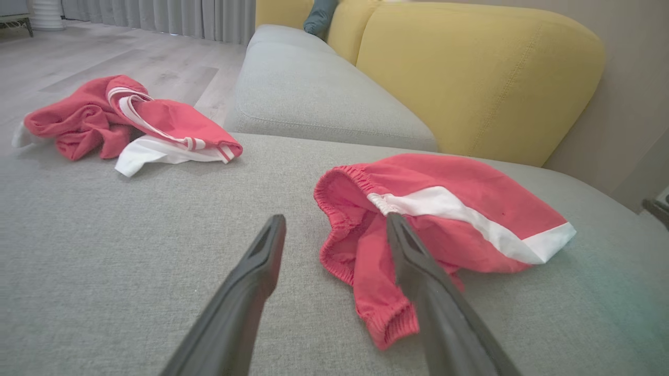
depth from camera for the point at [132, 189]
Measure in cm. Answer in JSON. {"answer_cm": 24.3}
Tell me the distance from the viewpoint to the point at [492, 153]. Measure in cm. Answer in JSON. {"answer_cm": 68.0}
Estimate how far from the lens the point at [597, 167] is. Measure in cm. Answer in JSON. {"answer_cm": 64.6}
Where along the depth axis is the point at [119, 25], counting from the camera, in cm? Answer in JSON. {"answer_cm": 279.1}
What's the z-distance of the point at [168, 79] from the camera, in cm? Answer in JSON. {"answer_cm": 164.5}
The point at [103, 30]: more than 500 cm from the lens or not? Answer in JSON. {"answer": false}
